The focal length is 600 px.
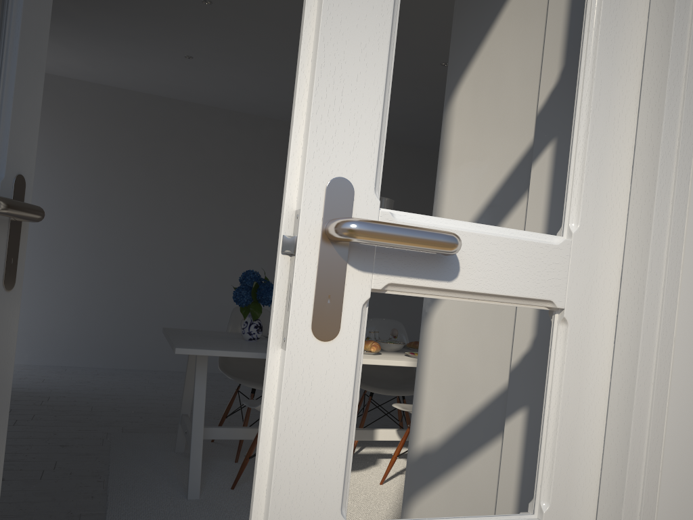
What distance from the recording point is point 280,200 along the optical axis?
6.06 meters

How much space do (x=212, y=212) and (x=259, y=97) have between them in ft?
3.95

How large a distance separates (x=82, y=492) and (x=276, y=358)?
2182 millimetres

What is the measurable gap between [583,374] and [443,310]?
76 centimetres

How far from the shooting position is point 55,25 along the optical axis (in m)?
4.16

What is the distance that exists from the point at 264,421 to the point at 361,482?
2.40 m

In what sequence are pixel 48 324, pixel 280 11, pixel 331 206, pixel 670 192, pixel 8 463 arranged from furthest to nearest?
pixel 48 324 > pixel 280 11 > pixel 8 463 > pixel 670 192 > pixel 331 206

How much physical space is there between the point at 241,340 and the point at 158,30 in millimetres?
2371

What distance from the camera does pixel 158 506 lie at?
2.47 metres

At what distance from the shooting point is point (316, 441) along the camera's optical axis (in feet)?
2.62

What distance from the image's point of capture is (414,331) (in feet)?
21.8

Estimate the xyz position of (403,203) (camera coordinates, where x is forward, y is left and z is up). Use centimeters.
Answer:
(654, -62, 87)

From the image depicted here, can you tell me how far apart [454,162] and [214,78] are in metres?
3.76

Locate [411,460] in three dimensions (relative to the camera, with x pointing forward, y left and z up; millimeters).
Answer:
(1789, -195, -527)

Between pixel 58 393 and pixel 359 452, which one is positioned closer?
pixel 359 452

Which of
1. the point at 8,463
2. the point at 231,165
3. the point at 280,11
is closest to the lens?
the point at 8,463

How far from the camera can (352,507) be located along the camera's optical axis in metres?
2.69

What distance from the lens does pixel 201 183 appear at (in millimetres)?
5779

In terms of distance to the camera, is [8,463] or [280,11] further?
[280,11]

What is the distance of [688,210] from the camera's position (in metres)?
0.95

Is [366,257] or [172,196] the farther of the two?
[172,196]

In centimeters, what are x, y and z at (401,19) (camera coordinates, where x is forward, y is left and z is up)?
(351, -32, 154)

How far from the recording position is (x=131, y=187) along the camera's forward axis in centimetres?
556
